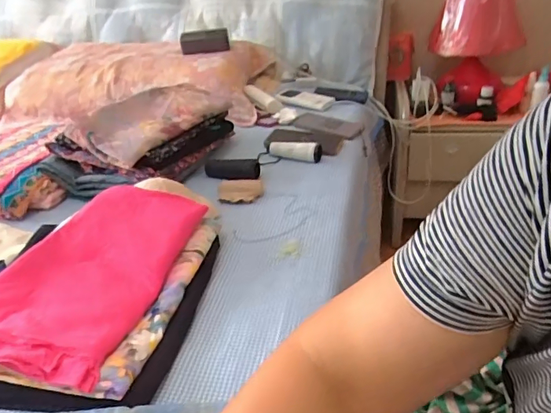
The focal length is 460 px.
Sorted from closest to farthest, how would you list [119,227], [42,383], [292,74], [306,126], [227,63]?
[42,383]
[119,227]
[306,126]
[227,63]
[292,74]

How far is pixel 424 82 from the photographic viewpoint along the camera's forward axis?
1341 millimetres

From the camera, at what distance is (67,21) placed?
1.51 metres

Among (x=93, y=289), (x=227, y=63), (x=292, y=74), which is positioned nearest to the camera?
(x=93, y=289)

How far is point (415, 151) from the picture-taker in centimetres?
131.4

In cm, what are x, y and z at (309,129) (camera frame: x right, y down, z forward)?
(7.8, -17.8, 105.3)

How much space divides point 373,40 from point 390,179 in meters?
0.40

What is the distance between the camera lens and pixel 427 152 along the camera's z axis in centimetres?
132.1

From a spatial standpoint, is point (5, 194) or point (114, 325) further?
point (5, 194)

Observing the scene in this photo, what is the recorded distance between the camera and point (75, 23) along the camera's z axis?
58.74 inches

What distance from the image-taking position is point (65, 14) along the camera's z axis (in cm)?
150.0

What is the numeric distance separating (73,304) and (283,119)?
2.309 feet

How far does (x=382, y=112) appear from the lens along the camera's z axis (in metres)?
1.26

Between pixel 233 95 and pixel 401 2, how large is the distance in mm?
679

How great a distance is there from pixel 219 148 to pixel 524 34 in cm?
91.5

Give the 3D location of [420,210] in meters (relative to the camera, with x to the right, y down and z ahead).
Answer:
(0.455, 0.011, 1.442)

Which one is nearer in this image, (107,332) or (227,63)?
(107,332)

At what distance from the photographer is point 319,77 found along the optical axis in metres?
1.30

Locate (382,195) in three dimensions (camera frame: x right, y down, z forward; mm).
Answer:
(317, -31, 1357)

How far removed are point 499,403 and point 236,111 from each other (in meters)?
0.83

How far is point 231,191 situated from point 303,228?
15.2cm

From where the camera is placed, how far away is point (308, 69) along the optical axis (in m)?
1.30

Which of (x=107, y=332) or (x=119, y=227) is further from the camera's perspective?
(x=119, y=227)
